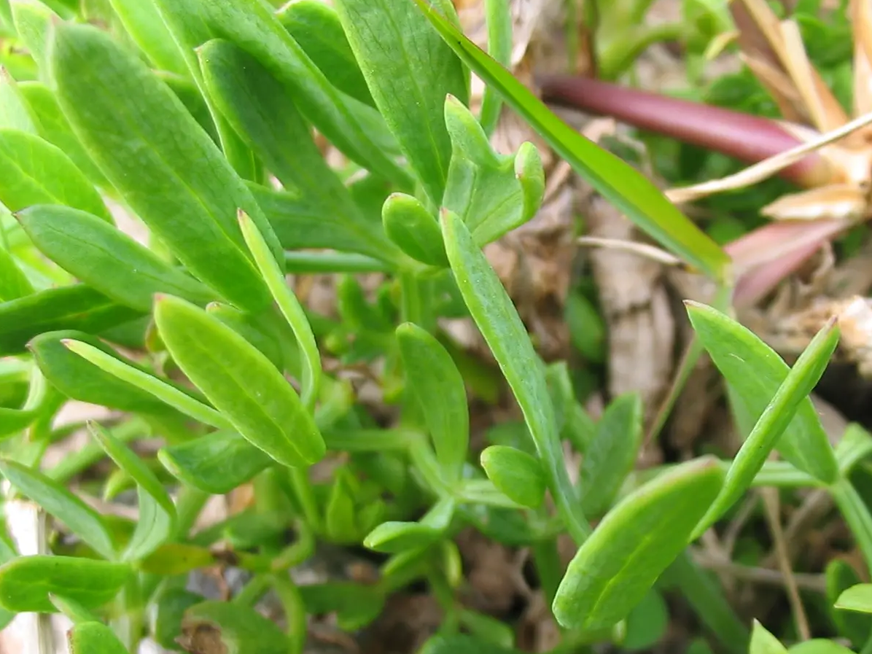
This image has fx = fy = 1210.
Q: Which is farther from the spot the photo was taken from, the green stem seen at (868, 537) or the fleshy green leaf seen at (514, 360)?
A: the green stem
